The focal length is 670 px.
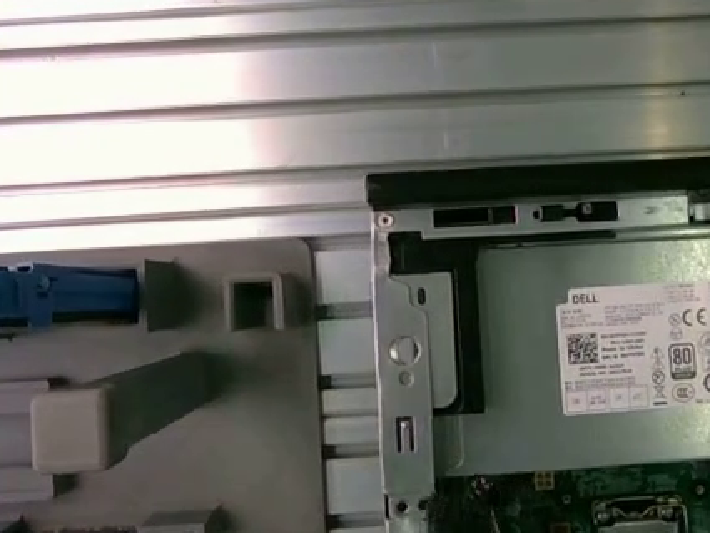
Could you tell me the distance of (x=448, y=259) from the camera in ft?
0.692

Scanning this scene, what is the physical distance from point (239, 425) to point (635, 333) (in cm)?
23.6

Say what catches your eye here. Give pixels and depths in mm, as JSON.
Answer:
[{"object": "disk", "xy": [45, 296], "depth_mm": 264}]

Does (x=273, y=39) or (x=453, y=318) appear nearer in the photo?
(x=453, y=318)

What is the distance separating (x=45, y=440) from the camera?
0.243m

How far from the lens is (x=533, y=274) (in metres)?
0.218

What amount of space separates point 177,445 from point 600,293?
259 mm

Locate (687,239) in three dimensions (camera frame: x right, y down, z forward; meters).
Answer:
(0.112, -0.009, 0.214)

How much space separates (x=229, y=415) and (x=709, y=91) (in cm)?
33.2

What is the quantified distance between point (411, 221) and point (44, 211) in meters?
0.268

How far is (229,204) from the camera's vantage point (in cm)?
38.7

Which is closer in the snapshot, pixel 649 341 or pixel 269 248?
pixel 649 341

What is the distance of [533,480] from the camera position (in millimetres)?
346

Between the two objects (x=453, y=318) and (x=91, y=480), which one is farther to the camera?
(x=91, y=480)

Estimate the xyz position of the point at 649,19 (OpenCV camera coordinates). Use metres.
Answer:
(0.171, -0.144, 0.370)

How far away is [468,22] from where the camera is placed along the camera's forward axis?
0.378 metres

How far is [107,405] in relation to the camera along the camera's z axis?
24.4 cm

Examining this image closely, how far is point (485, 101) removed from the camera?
37.7 cm
